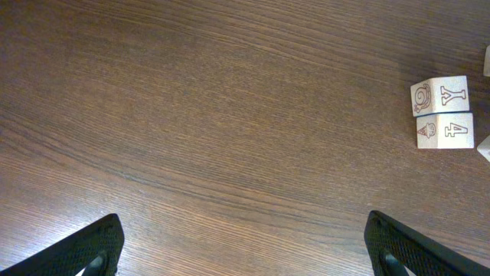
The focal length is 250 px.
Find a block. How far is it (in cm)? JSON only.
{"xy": [445, 129], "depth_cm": 21.1}
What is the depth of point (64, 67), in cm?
27.0
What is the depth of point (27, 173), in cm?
26.7
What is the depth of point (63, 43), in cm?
27.2
